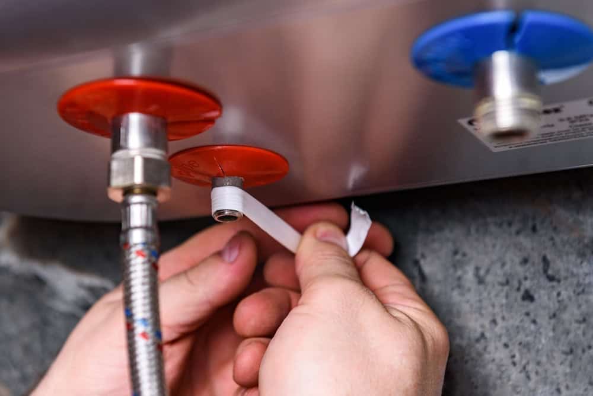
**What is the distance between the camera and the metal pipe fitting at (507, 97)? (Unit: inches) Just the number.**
12.0

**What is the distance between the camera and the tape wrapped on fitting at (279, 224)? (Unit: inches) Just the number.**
16.7

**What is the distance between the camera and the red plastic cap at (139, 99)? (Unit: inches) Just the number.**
12.9

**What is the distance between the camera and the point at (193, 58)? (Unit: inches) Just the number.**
12.4

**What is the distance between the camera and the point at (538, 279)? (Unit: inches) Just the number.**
18.6

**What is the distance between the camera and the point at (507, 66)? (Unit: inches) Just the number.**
12.0

